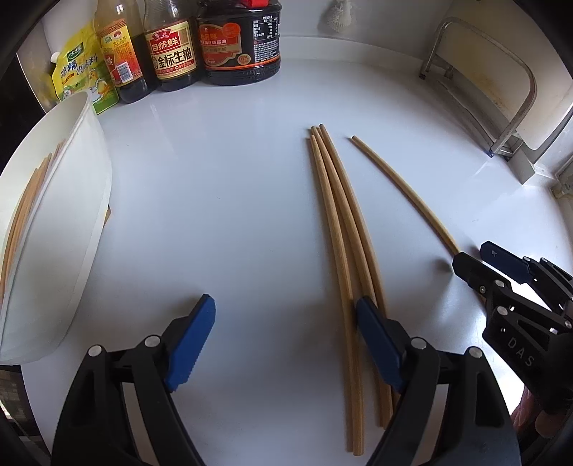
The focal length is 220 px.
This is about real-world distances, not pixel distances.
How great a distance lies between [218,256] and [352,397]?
117 millimetres

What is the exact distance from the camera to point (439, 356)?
62 mm

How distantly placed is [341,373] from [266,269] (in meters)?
0.076

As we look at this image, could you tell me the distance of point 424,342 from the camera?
0.067 m

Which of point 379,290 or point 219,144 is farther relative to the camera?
point 219,144

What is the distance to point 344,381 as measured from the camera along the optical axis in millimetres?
103

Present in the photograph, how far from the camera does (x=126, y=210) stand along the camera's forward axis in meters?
0.141

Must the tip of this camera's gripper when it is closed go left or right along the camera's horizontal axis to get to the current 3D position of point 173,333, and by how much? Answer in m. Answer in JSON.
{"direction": "left", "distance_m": 0.046}

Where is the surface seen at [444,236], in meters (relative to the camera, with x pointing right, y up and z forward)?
(0.124, 0.003, 0.140)

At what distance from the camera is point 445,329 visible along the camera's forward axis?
113 mm

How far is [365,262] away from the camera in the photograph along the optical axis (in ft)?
0.417

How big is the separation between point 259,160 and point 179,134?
0.298 ft

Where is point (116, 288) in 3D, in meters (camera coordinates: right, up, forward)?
(-0.119, -0.034, 0.117)

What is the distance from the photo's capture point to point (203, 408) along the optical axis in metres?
0.093

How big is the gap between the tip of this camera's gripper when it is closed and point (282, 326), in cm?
2.0

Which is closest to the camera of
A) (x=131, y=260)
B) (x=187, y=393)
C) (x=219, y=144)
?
(x=187, y=393)

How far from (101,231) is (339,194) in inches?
7.10

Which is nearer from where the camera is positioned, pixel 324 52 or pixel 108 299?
pixel 108 299

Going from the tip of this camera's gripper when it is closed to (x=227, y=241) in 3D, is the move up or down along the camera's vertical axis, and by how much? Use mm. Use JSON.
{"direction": "up", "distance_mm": 34}

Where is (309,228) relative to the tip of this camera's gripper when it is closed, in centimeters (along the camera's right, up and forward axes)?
(1.5, 4.2, 0.9)

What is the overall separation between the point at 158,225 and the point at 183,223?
2.1 centimetres

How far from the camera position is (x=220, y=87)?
0.692 feet

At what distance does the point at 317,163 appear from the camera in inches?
6.18

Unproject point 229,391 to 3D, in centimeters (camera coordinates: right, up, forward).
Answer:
(-3.2, -8.5, 9.9)

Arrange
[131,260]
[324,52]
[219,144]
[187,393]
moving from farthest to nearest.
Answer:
[324,52]
[219,144]
[131,260]
[187,393]

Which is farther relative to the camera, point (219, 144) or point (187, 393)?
point (219, 144)

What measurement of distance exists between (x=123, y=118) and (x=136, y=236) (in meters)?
0.200
